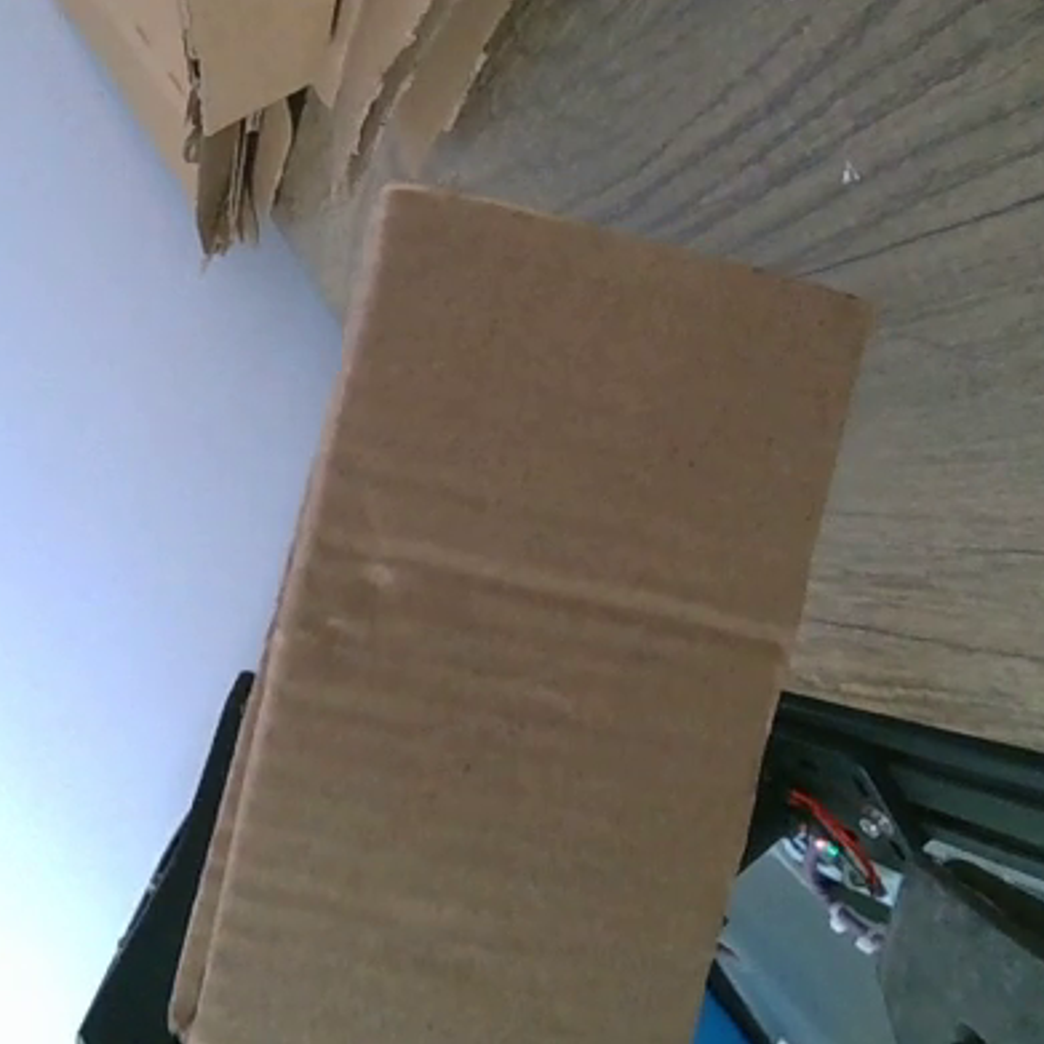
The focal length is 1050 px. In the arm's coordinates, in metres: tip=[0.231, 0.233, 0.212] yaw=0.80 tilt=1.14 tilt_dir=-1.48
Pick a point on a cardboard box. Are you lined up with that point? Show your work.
Cardboard box: at (487, 807)
Where the gripper would land if lowered vertically: (647, 748)
Error right in the picture ≈ -0.004 m
Error up in the picture ≈ -0.004 m
Picture right, in the arm's axes = (cos(yaw), sin(yaw)) = (cos(0.80), sin(0.80)) = (0.697, 0.717)
Picture up, in the arm's axes = (-sin(yaw), cos(yaw)) = (-0.717, 0.697)
Move = error right * picture right + error up * picture up = -0.004 * (0.697, 0.717) + (-0.004) * (-0.717, 0.697) = (0.000, -0.006) m
New position = tip + move = (0.231, 0.233) + (0.000, -0.006) = (0.231, 0.227) m
Length of the move = sqrt(0.000^2 + (-0.006)^2) = 0.006 m
Lined up (within 0.02 m)? 0.006 < 0.02, so yes
